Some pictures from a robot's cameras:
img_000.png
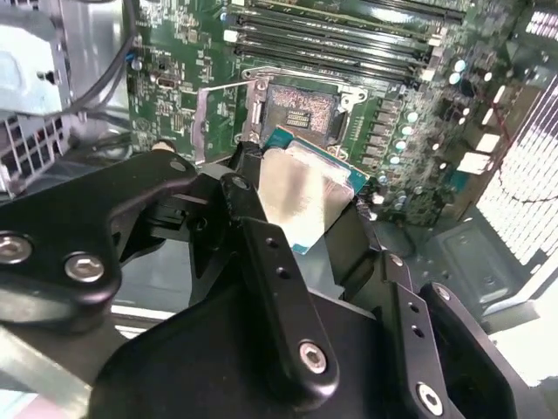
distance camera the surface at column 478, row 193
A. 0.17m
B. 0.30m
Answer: B. 0.30m
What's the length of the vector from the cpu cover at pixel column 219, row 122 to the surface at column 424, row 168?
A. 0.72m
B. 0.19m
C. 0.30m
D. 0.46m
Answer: B. 0.19m
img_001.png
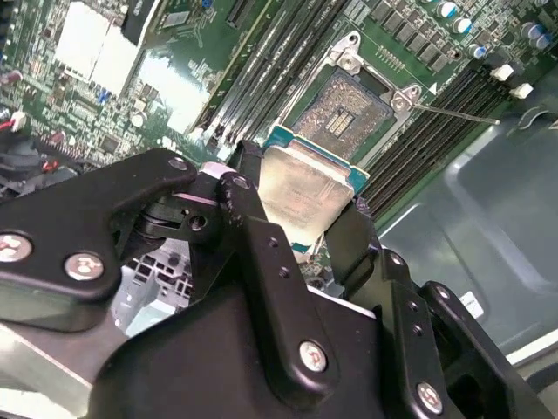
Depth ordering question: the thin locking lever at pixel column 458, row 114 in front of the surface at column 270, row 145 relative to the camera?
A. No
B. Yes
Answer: A. No
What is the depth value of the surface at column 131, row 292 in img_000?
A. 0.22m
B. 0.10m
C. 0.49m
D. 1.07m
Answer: A. 0.22m
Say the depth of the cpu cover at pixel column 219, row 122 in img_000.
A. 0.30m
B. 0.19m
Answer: A. 0.30m
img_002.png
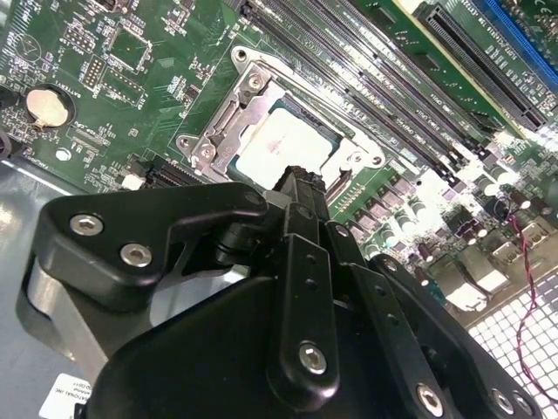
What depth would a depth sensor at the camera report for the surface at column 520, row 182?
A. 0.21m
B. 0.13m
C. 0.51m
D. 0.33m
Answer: A. 0.21m
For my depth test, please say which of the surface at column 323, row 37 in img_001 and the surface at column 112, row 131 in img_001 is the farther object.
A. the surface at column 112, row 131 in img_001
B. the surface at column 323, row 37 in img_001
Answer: A. the surface at column 112, row 131 in img_001
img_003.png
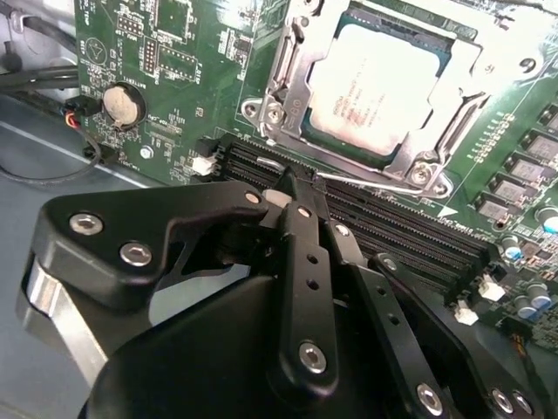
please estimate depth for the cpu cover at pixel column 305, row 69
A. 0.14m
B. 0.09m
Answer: A. 0.14m
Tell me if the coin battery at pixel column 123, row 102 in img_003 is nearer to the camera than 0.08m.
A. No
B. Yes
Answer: A. No
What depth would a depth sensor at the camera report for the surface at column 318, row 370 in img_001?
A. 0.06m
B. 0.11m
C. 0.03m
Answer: A. 0.06m
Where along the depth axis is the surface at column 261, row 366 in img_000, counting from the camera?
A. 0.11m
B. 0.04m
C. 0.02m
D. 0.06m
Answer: D. 0.06m
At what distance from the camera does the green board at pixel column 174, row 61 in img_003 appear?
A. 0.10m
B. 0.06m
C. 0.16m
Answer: C. 0.16m
